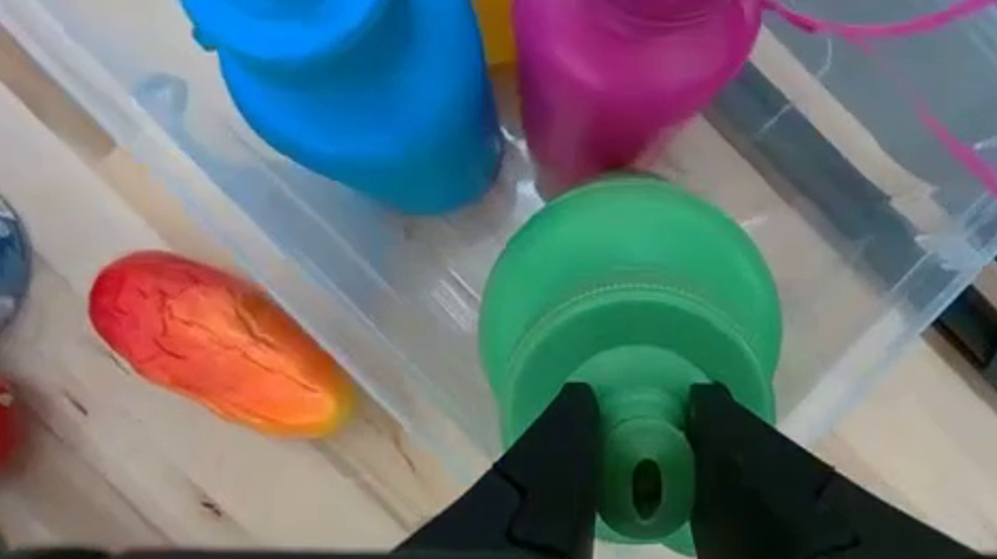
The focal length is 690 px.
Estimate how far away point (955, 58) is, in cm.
19.9
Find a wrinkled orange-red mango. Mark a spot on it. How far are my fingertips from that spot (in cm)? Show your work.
Where the fingertips would meet: at (643, 414), depth: about 10.9 cm
Wrinkled orange-red mango: at (188, 322), depth: about 26.8 cm
Forward = object depth - fingertip depth = 26.8 - 10.9 = 15.9 cm
Right of the fingertips: about -16.2 cm
Down from the fingertips: about -0.9 cm
Straight-line distance = sqrt(forward^2 + right^2 + down^2) = sqrt(15.9^2 + (-16.2)^2 + (-0.9)^2) = 22.7 cm
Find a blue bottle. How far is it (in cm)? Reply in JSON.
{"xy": [326, 3], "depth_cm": 14.3}
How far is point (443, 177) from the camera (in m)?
0.24
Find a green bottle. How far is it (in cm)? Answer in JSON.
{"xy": [632, 309], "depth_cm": 11.5}
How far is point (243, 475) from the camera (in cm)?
32.0
